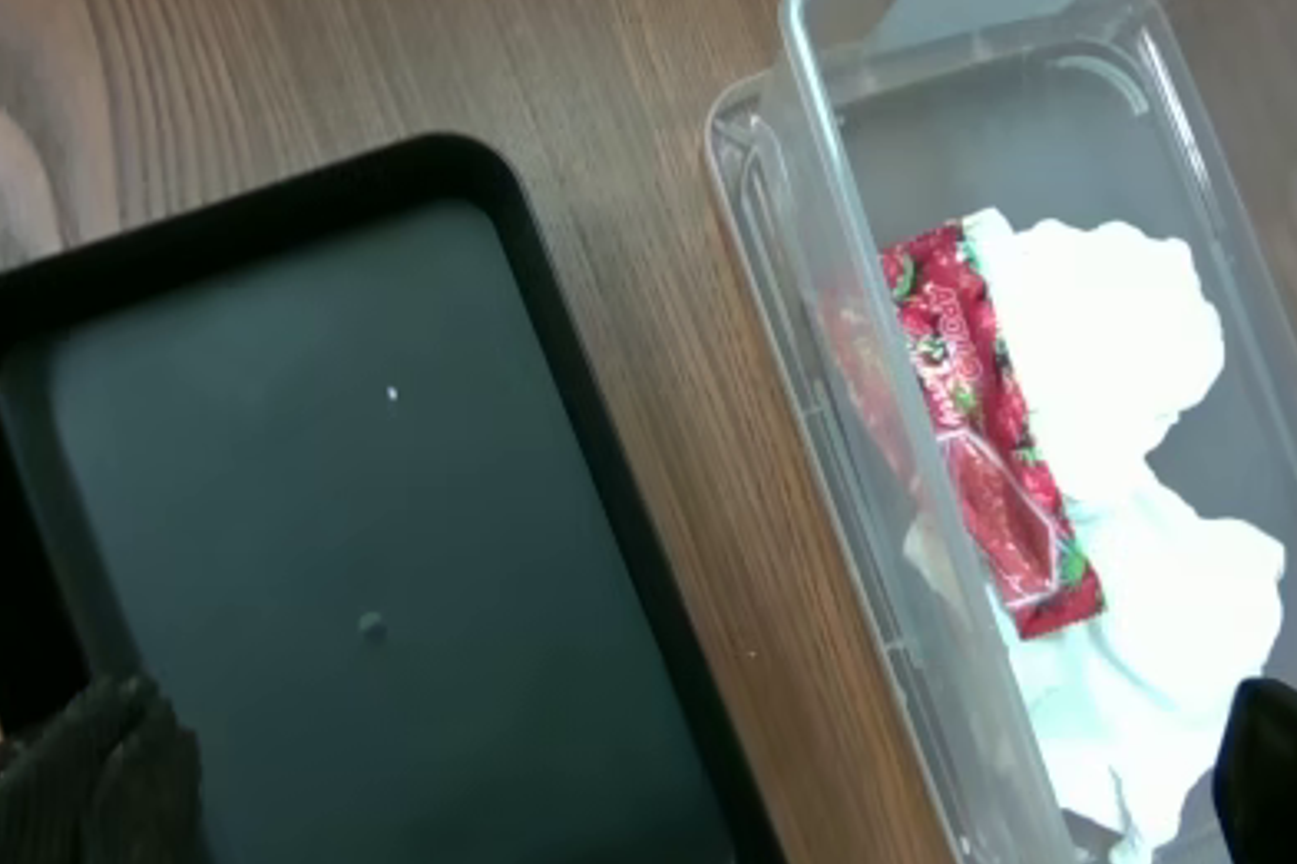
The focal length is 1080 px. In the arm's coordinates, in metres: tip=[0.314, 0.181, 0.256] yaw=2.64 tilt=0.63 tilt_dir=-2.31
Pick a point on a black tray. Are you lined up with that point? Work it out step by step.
Black tray: pixel (276, 475)
Spot straight below the gripper: (564, 577)
Gap right in the image ~ -0.094 m
Gap up in the image ~ 0.032 m
Image right, in the arm's axes = (cos(yaw), sin(yaw)) = (cos(2.64), sin(2.64)) = (-0.877, 0.481)
Image up, in the arm's axes = (-sin(yaw), cos(yaw)) = (-0.481, -0.877)
Move = gap right * image right + gap up * image up = -0.094 * (-0.877, 0.481) + 0.032 * (-0.481, -0.877) = (0.067, -0.073) m
Target = tip + move = (0.314, 0.181) + (0.067, -0.073) = (0.381, 0.108) m
Distance to move = sqrt(0.067**2 + (-0.073)**2) = 0.099 m
Lined up (within 0.02 m)? 0.099 >= 0.02, so no
